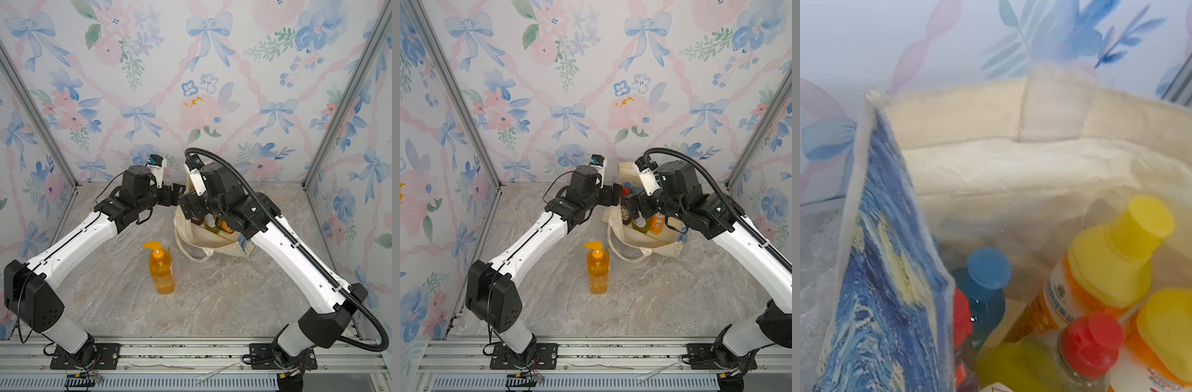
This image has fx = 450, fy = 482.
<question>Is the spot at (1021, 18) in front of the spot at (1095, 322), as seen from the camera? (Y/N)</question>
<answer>N</answer>
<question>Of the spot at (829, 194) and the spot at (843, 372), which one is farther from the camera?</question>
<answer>The spot at (829, 194)</answer>
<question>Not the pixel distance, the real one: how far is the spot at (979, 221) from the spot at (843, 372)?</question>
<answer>~13.8 centimetres</answer>
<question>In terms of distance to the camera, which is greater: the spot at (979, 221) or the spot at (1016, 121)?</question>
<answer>The spot at (979, 221)</answer>
